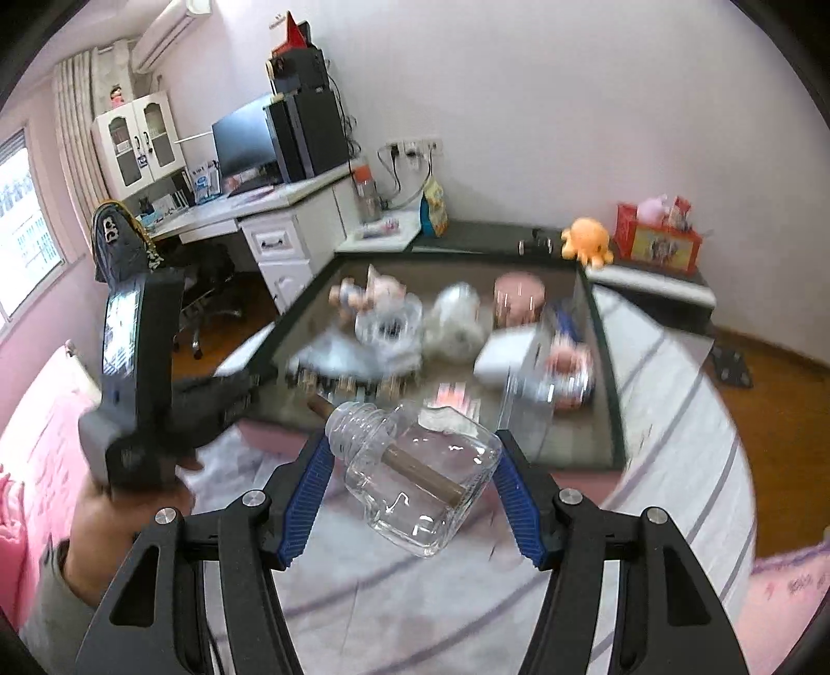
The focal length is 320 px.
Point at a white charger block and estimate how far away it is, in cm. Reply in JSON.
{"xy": [506, 350], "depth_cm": 23.2}
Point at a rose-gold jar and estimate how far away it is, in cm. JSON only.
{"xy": [520, 291], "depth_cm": 25.8}
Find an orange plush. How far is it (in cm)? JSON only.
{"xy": [586, 240], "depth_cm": 89.5}
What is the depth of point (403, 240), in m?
1.16
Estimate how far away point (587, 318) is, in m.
0.25
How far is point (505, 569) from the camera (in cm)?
15.6
